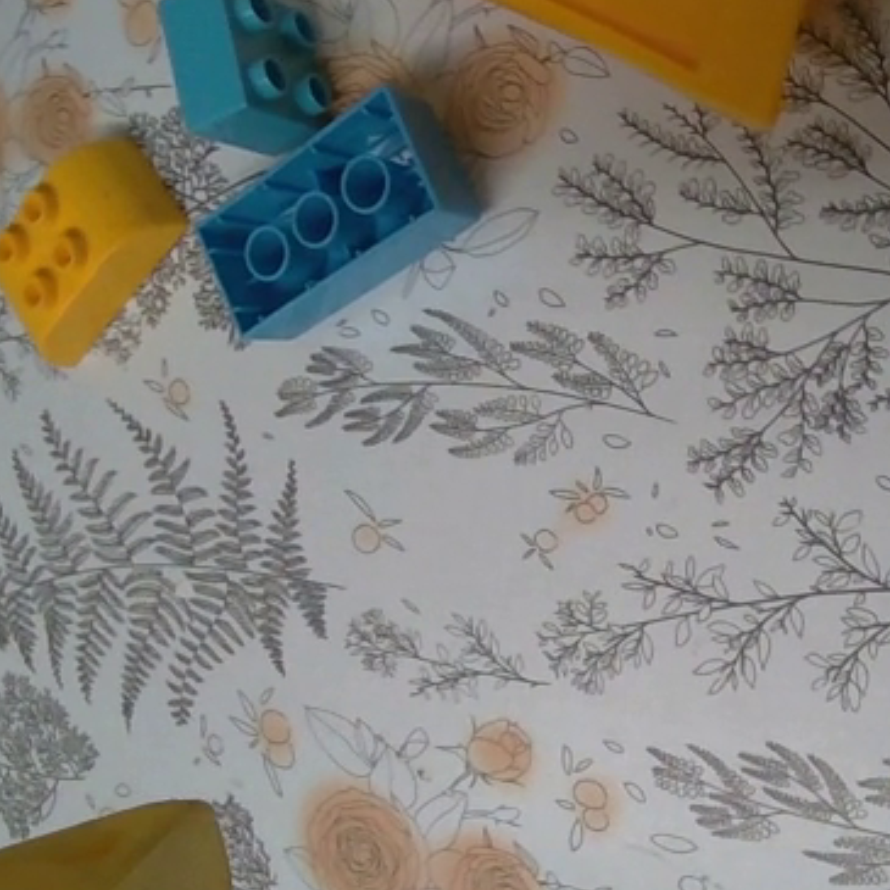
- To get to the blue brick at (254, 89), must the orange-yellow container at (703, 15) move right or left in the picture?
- Left.
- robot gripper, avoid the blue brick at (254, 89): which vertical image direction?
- Down.
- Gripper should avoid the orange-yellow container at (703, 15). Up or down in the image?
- Down.
